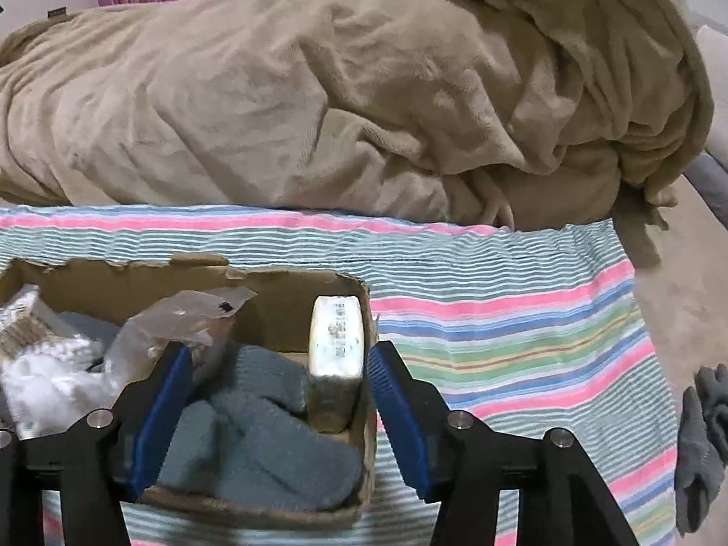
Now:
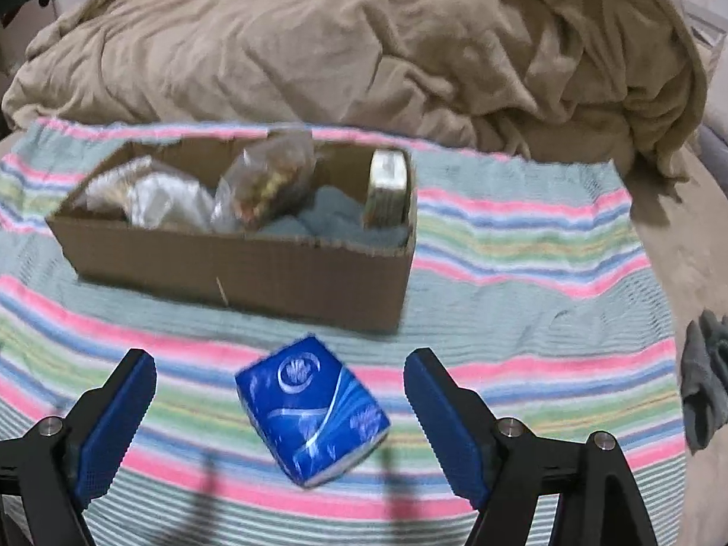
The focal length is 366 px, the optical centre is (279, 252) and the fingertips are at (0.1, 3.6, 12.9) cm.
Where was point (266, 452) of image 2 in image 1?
out of view
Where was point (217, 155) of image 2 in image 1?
[114, 285]
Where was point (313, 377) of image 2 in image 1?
out of view
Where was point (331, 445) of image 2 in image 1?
out of view
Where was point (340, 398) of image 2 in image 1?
out of view
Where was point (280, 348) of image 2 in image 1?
out of view
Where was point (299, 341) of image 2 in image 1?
out of view
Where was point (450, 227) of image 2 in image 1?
[422, 350]
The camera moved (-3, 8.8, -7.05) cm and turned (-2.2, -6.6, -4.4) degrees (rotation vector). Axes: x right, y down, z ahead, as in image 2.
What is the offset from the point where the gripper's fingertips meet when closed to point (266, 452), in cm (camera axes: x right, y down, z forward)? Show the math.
Match in image 1: out of view, so can't triangulate
Estimated depth ~ 17.5 cm
Right of the camera ~ -0.7 cm
Down from the camera ~ 10.7 cm
From the fingertips = (right, down, depth) - fingertips = (-0.7, 10.7, 17.5) - (0.1, 3.6, 12.9) = (-0.8, 7.1, 4.6) cm
Would the fingertips close on that exact spot? no
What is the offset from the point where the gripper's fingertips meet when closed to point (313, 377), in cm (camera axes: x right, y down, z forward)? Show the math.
Match in image 1: out of view, so can't triangulate
Estimated depth ~ 18.6 cm
Right of the camera ~ 1.8 cm
Down from the camera ~ 6.7 cm
From the fingertips = (right, down, depth) - fingertips = (1.8, 6.7, 18.6) - (0.1, 3.6, 12.9) = (1.7, 3.1, 5.7) cm
Would the fingertips close on that exact spot? no
